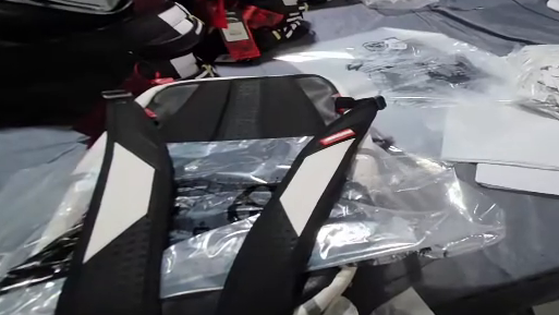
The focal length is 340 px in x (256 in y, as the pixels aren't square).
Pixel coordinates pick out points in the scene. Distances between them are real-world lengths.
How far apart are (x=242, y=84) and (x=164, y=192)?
0.26 metres

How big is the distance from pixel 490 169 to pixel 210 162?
419 millimetres

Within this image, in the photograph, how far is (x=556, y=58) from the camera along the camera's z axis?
0.60 metres

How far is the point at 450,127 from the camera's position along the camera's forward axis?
23.47 inches

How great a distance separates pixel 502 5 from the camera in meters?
1.07

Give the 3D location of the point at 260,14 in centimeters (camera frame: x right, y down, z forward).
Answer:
(-5.8, -49.6, 92.0)

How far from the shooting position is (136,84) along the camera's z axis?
748 millimetres

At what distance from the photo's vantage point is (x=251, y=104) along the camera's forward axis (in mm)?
577

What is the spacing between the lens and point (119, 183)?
18.87 inches

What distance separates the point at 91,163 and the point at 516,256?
0.55 meters

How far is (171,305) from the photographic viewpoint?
0.37 metres

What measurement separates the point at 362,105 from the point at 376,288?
0.32m

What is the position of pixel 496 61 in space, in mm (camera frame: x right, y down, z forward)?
(557, -337, 762)

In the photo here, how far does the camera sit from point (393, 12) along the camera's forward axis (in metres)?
1.14

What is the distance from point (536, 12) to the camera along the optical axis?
0.98 metres

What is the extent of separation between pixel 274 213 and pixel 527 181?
392 millimetres

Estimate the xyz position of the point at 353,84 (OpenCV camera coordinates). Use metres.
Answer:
(0.158, -0.220, 0.772)
